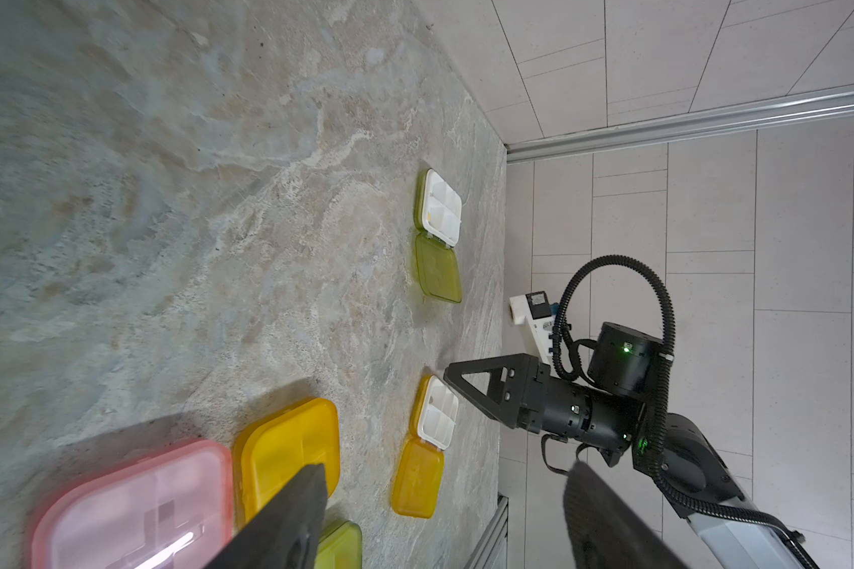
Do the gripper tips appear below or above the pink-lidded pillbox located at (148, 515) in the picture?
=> In the picture, the gripper tips are above the pink-lidded pillbox located at (148, 515).
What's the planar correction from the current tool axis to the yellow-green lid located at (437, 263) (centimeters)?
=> To line the gripper up with the yellow-green lid located at (437, 263) in its own frame, it should move 1.0 centimeters to the left and 7.9 centimeters down.
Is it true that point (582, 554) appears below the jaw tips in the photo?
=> Yes.
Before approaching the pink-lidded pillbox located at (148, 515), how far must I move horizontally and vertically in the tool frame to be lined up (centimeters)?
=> Move the gripper 14.0 centimeters to the left and 7.5 centimeters down.
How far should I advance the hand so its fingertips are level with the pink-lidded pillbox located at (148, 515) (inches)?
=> That'd be 1.3 inches.
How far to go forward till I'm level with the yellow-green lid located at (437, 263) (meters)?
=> About 0.314 meters.
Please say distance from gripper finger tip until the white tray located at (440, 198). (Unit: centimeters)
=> roughly 33.6 centimeters
